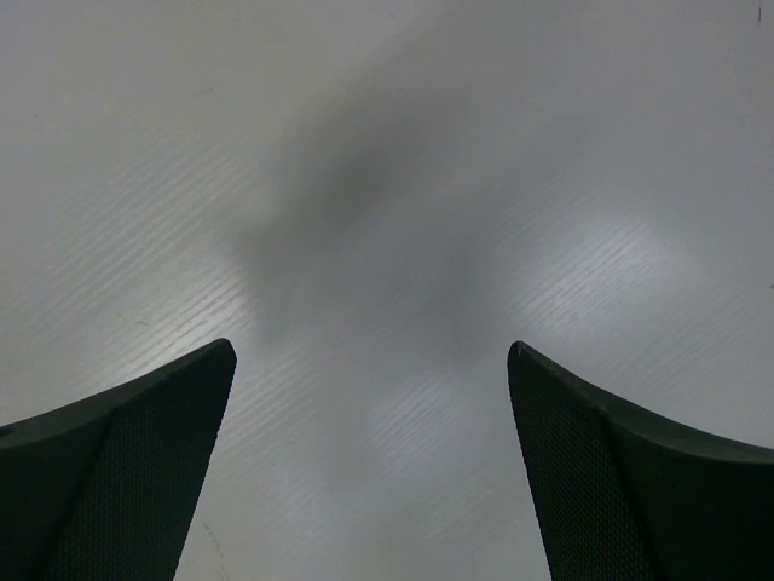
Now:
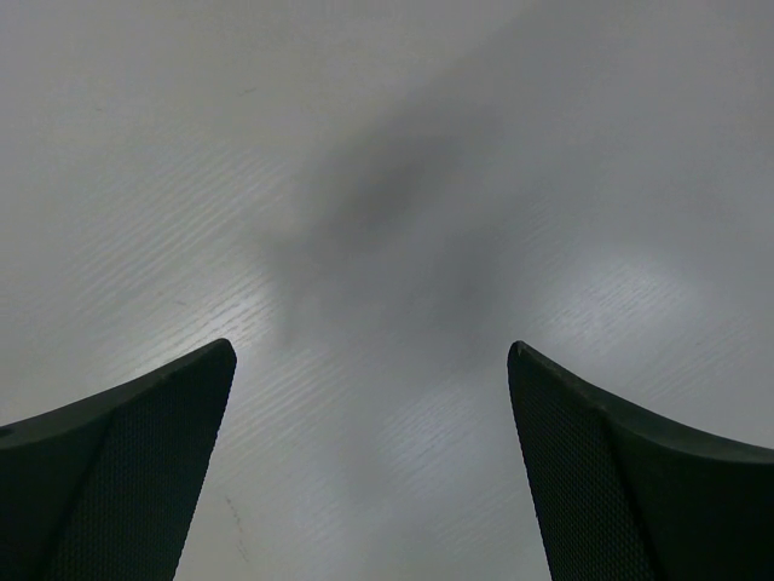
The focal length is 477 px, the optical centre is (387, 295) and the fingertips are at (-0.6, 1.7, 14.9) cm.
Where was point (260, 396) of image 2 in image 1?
[241, 400]
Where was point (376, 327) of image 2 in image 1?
[359, 320]
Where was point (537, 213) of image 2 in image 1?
[522, 190]
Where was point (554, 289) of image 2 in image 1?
[543, 267]
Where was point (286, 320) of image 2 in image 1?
[266, 315]
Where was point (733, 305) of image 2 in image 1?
[726, 276]
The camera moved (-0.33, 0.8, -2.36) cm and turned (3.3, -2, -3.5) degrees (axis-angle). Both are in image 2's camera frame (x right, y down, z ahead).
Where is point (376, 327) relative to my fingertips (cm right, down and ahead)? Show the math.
In image 1: (359, 320)
Lens distortion: small
Without the rotation = (359, 320) rotated by (-3.3, 2, 3.5) degrees = (373, 346)
Shift in y = 346 - 327 = 19 px
Pixels from centre = 346 - 295 = 51 px
Depth = (focal length × move down - pixels from centre × move ahead) / shift = (477 × 0.8 - 51 × (-2.36)) / 19 = (381.6 - (-120.36)) / 19 = 501.96 / 19 = 26.4 cm
Right of the camera = (x - centre x) × depth / focal length = (376 - 387) × 26.4 / 477 = -0.6 cm
Down from the camera = (y - centre y) × depth / focal length = (327 - 295) × 26.4 / 477 = 1.8 cm
Offset = (right, down, depth) - fingertips = (-0.6, 1.8, 26.4) - (-0.6, 1.7, 14.9) = (0.0, 0.1, 11.5) cm
If I closed now, would that point be between the fingertips? no
